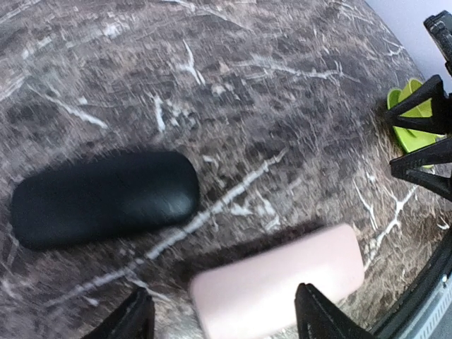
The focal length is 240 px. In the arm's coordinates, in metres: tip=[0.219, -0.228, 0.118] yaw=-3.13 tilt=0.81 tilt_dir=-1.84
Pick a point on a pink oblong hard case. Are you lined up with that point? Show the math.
Pink oblong hard case: at (244, 298)
Where the gripper would land, going straight down: (196, 281)
Error right in the image ≈ 0.035 m
Error up in the image ≈ -0.014 m
Image right, in the arm's axes = (cos(yaw), sin(yaw)) = (cos(-3.13), sin(-3.13)) = (-1.000, -0.012)
Image up, in the arm's axes = (-sin(yaw), cos(yaw)) = (0.012, -1.000)
Move = error right × image right + error up × image up = 0.035 × (-1.000, -0.012) + (-0.014) × (0.012, -1.000) = (-0.035, 0.014) m
New position = tip + move = (0.219, -0.228) + (-0.035, 0.014) = (0.184, -0.214) m
Distance to move = √((-0.035)² + 0.014²) = 0.038 m
Lined up (within 0.02 m)? 0.038 ≥ 0.02, so no
